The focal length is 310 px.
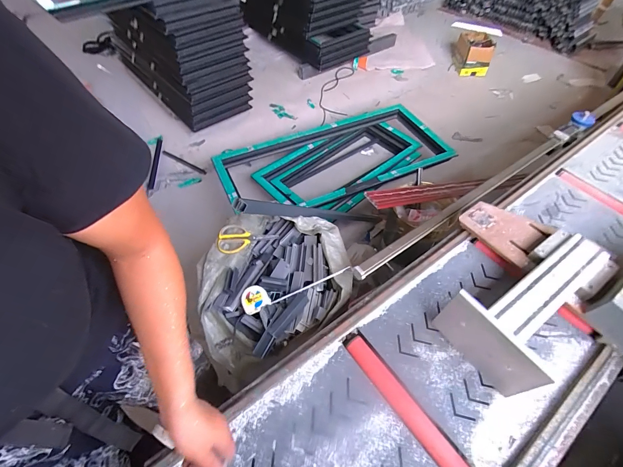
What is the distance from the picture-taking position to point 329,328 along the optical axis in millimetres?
662

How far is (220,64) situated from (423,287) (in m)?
2.054

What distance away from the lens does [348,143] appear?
2.094 metres

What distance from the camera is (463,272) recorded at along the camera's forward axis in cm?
75.9

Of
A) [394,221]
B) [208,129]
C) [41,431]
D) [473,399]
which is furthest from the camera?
[208,129]

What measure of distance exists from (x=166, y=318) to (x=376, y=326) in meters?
0.452

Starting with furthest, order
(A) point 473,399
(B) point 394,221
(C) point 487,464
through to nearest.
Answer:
(B) point 394,221 > (A) point 473,399 > (C) point 487,464

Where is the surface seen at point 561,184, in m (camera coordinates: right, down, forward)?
(0.780, -0.154, 0.953)

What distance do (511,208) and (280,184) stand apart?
1.235m

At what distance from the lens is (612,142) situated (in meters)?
1.093

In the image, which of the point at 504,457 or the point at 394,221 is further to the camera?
the point at 394,221

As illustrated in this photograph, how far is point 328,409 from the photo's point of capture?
58.5 cm

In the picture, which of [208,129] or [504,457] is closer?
[504,457]

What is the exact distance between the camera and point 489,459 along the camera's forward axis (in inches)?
21.07

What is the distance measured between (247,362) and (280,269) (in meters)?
0.239

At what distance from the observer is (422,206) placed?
4.486ft

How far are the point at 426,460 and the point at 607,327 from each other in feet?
1.502

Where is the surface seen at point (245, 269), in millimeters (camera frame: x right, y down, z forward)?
(-183, 100, 853)

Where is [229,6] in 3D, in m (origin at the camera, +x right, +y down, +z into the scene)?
(-0.528, -1.460, 1.966)

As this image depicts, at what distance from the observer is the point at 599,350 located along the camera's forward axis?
642mm

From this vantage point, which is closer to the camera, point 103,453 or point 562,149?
point 103,453

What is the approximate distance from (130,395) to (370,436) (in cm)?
41.2

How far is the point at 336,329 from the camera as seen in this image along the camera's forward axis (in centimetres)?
65.7
